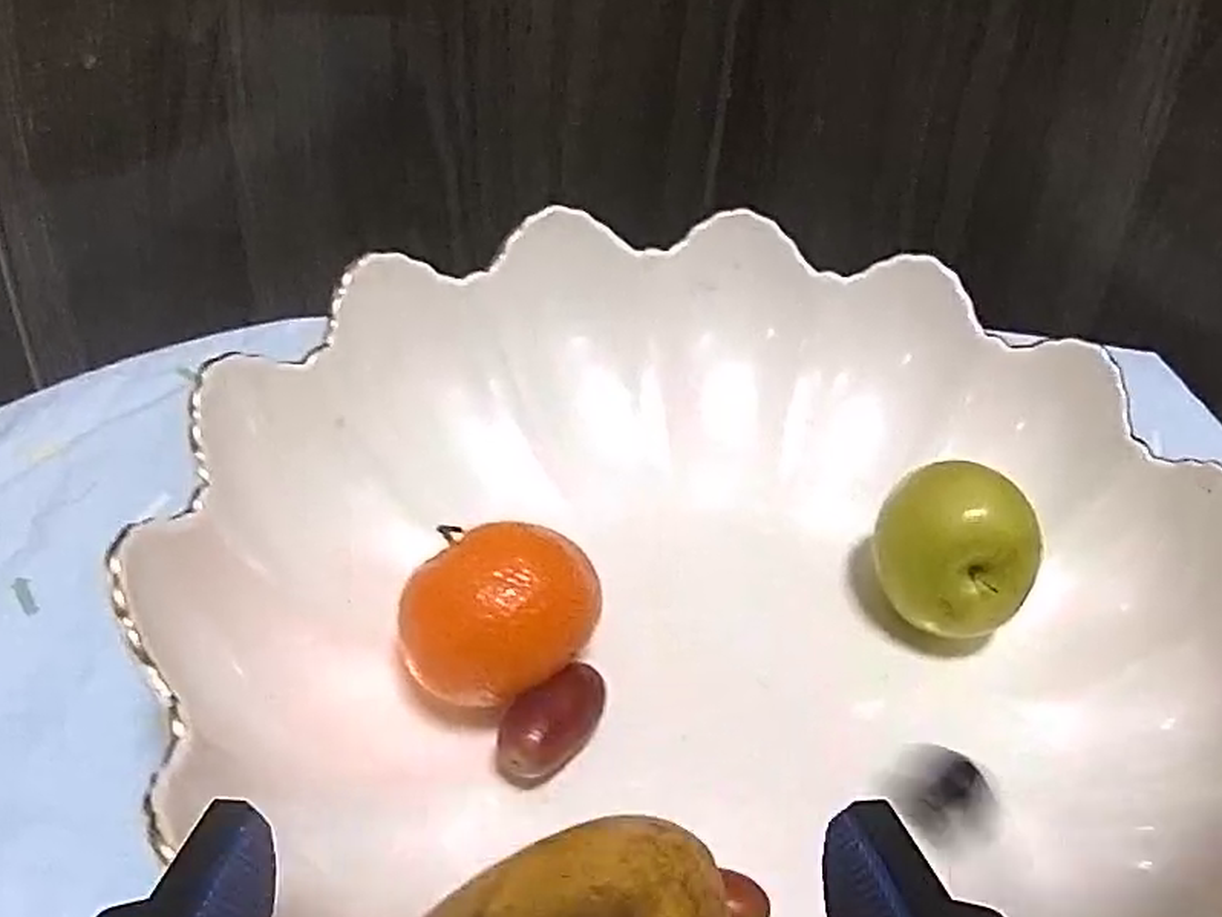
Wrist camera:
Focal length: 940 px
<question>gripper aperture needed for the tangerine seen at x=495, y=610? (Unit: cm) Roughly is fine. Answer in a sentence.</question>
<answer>The real-world width of the tangerine seen at x=495, y=610 is close to 5 centimetres.</answer>
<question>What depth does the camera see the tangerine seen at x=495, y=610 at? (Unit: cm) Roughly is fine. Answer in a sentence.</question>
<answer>From the lens, the tangerine seen at x=495, y=610 is about 20 centimetres away.</answer>
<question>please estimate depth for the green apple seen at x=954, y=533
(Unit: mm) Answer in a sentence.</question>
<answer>In this image, the depth of the green apple seen at x=954, y=533 is roughly 225 millimetres.</answer>
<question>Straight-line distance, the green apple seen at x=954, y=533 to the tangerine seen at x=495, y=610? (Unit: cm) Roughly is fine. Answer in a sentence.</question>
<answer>In the real scene, the green apple seen at x=954, y=533 and the tangerine seen at x=495, y=610 are separated by 12 centimetres, point to point.</answer>
